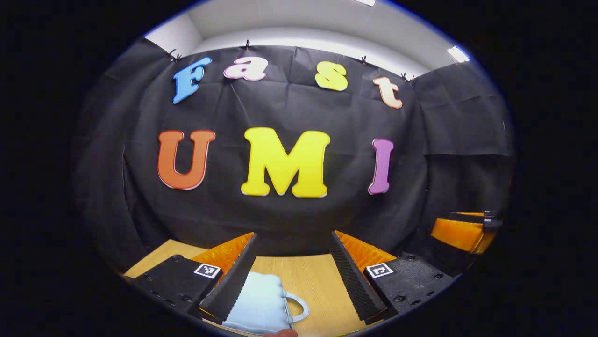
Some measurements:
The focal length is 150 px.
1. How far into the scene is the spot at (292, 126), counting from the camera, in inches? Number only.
23.0
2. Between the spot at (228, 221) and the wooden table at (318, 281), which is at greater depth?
spot at (228, 221)
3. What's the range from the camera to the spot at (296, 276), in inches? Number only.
17.9
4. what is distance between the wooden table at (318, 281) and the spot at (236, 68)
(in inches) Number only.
44.7
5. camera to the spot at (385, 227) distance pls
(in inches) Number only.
26.3
